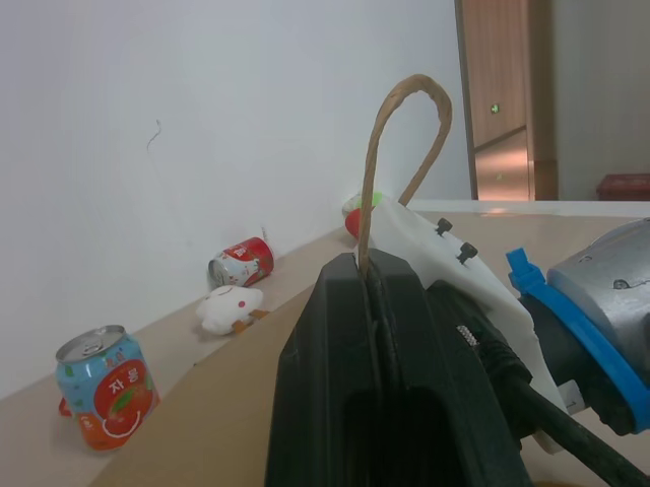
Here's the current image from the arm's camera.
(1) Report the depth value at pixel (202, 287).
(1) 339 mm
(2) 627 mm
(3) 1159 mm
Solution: 2
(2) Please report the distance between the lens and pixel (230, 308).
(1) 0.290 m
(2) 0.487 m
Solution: 2
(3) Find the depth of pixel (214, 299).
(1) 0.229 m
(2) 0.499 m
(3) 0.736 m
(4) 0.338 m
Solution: 2
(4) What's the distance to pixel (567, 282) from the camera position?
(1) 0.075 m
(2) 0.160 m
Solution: 2
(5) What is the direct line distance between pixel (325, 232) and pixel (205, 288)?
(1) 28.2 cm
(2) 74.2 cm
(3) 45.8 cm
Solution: 1
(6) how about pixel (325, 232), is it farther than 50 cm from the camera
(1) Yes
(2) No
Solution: 1
